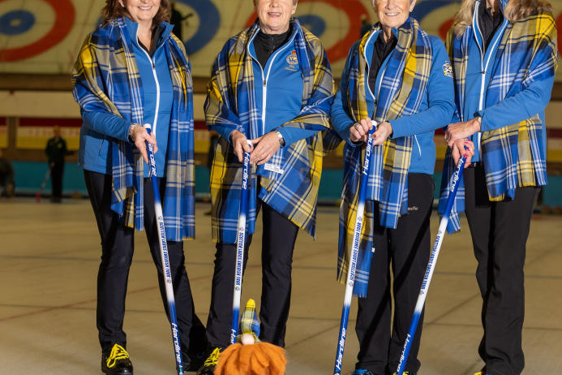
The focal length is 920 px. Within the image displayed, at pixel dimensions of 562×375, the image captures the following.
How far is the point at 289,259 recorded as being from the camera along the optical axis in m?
3.77

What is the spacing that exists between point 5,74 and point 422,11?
10816 millimetres

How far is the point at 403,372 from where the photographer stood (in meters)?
3.62

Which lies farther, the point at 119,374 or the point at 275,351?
the point at 119,374

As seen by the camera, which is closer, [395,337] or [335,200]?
[395,337]

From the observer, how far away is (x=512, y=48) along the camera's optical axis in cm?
353

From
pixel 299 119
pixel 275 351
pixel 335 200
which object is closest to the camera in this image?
pixel 275 351

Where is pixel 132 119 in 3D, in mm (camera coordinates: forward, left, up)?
(3788, 611, 279)

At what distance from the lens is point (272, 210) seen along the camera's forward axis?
3.71m

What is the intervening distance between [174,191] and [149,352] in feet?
3.06

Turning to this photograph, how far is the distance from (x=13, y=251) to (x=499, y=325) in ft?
20.3

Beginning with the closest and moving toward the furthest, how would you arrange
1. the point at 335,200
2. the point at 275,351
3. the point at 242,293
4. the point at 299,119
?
the point at 275,351 < the point at 299,119 < the point at 242,293 < the point at 335,200

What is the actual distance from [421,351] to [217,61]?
5.78 ft

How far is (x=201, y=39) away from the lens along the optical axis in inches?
919

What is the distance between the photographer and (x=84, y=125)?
12.8 feet

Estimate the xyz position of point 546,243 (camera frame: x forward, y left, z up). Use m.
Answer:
(10.72, -3.11, -0.66)

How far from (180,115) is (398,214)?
3.36 feet

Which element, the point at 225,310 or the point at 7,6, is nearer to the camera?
the point at 225,310

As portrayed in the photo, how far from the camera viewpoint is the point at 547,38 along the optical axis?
3.49m

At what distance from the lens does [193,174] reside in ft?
12.9

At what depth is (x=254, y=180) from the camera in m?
3.68

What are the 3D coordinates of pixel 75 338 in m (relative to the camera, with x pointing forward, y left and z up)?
(4.65, 1.04, -0.76)

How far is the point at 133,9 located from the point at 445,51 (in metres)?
1.29
